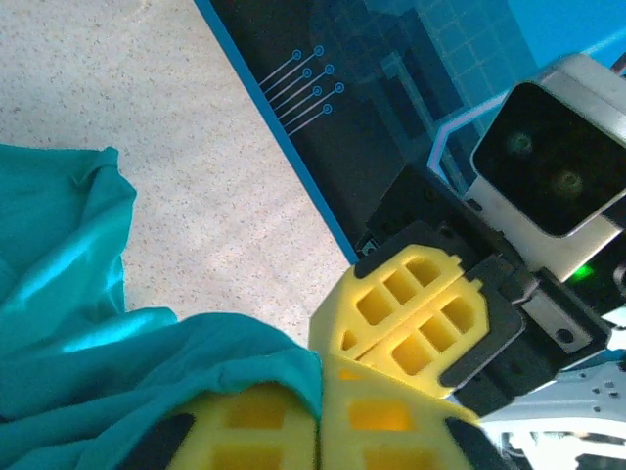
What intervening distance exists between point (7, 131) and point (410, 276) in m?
0.369

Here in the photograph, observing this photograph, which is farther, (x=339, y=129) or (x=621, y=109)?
(x=339, y=129)

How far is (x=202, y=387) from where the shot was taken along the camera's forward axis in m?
0.070

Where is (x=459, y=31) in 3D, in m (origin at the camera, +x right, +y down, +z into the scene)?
(0.223, -0.309, 0.576)

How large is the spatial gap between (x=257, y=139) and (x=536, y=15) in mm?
447

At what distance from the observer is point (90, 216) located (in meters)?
0.329

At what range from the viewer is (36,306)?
27.5 cm

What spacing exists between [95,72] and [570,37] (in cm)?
61.9

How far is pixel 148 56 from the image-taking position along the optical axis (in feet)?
1.651

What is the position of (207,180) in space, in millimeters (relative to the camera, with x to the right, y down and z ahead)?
(-138, -71, 501)

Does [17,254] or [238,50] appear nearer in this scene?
[17,254]

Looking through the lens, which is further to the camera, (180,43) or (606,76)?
(180,43)

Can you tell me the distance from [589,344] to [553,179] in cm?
6.6

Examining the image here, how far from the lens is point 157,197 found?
42.6 centimetres

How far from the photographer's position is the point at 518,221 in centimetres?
15.2

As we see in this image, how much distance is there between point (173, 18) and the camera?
583mm

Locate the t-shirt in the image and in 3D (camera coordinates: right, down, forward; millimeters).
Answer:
(88, 333), at (-163, 72, 274)

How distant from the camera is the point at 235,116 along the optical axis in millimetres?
612
